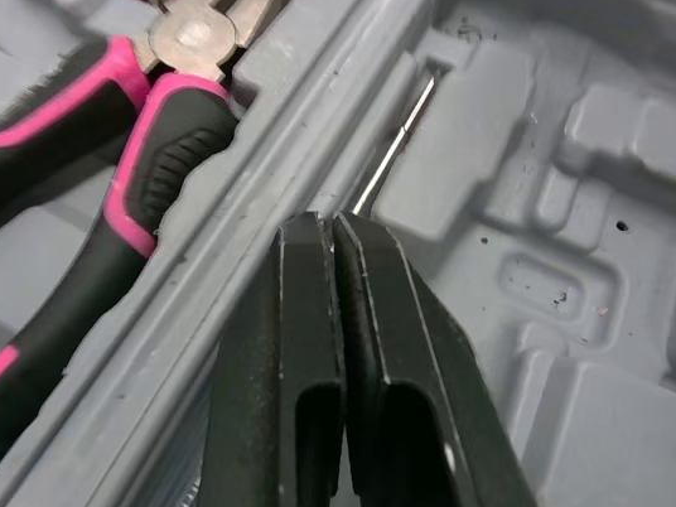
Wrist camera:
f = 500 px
Are the camera and the thin metal rod @ column 397, row 143 more than 30 centimetres apart? Reply YES or NO.
NO
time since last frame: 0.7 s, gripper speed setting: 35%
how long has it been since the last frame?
0.7 s
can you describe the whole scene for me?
a black gripper reaches into a grey moulded plastic case, with its jaws close together near a thin shiny metal rod. on the left there's a hand tool with black and pink handles. the right side of the case has empty recesses with a few dark specks in them.
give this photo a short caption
a black gripper at a thin metal rod in a grey plastic case.
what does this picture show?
it shows a close-up of dark gripper jaws over a grey moulded case, with a slim metal rod at their tips and a pink and black handled tool off to the left.
